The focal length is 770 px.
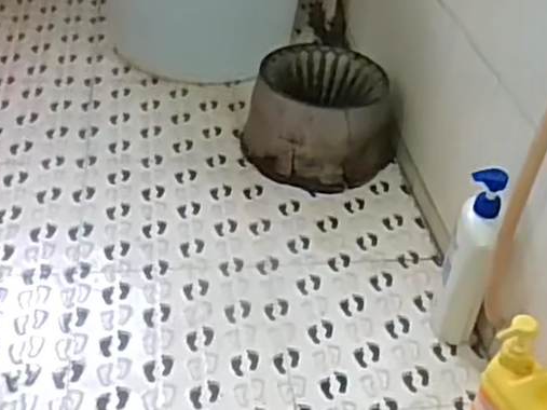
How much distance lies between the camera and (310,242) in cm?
129.3

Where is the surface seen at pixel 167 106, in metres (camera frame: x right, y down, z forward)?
(-0.217, -0.203, 1.591)

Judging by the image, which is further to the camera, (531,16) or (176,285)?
(176,285)

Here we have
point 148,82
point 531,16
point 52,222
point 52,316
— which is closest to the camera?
point 531,16

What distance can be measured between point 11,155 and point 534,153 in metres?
0.985

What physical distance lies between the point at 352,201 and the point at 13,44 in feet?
2.856

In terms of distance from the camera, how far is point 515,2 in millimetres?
1036

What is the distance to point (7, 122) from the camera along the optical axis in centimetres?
150.1

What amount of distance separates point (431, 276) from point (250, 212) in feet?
1.095

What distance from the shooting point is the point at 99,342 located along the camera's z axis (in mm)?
1102

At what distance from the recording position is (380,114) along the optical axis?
1.380 metres

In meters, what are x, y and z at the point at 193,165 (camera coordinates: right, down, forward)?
(-0.148, -0.073, 1.441)

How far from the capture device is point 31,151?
1443 mm

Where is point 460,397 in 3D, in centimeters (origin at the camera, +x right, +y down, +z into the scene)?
(25.9, 26.8, 106.2)

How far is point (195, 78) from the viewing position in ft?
5.734

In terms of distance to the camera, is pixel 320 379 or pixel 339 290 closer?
pixel 320 379

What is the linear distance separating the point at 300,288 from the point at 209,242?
179 millimetres

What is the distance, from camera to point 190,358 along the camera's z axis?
1.090 m

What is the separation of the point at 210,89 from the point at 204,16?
6.98 inches

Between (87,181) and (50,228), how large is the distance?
133mm

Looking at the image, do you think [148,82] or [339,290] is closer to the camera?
[339,290]

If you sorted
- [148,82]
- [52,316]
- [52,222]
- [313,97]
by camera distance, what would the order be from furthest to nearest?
[148,82], [313,97], [52,222], [52,316]

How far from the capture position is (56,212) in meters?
1.310
